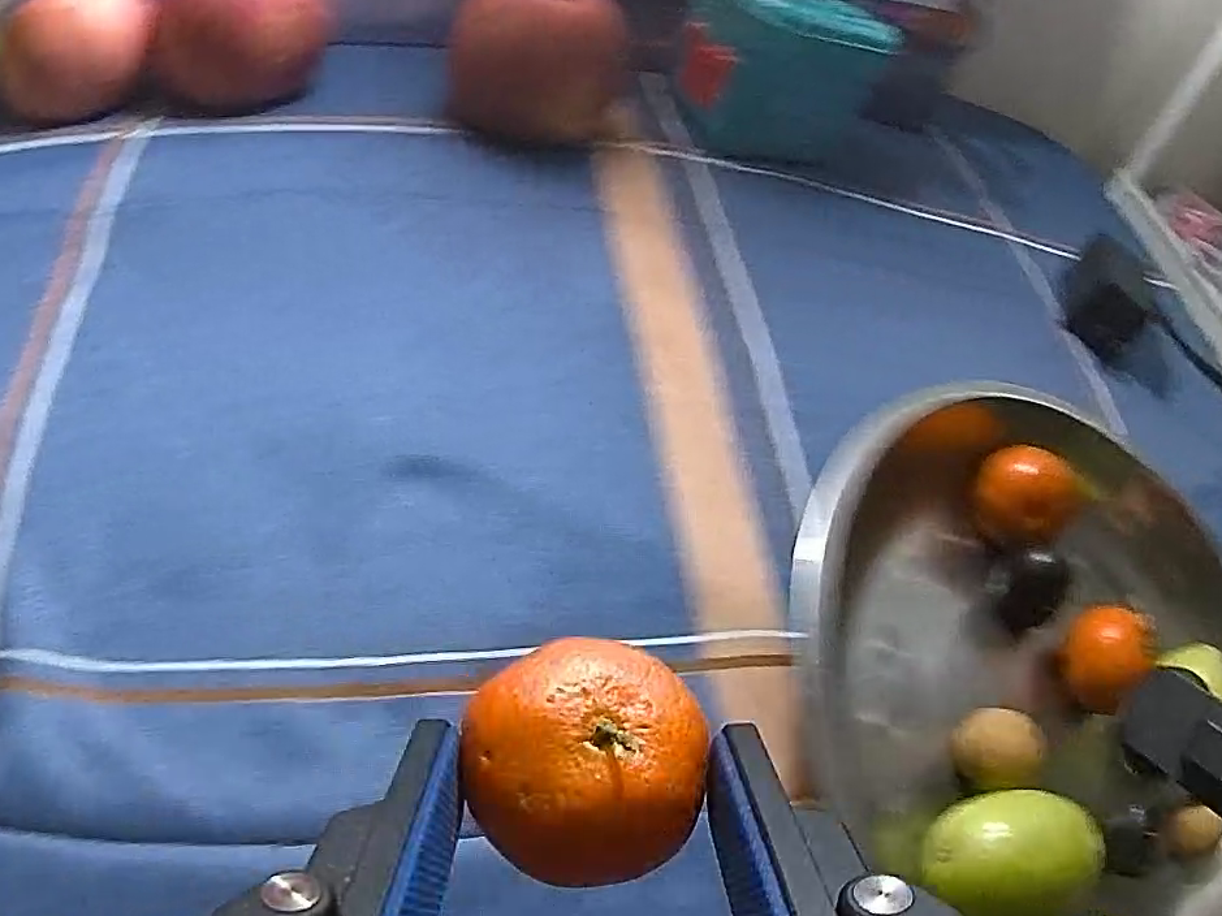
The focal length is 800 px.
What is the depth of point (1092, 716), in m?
0.232
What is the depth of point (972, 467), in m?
0.259
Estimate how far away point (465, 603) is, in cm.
20.3
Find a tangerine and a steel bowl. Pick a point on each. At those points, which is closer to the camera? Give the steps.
Tangerine: pixel (587, 739), depth ≈ 10.6 cm
Steel bowl: pixel (905, 646), depth ≈ 22.8 cm
Depths: 10.6 < 22.8
Closer: tangerine
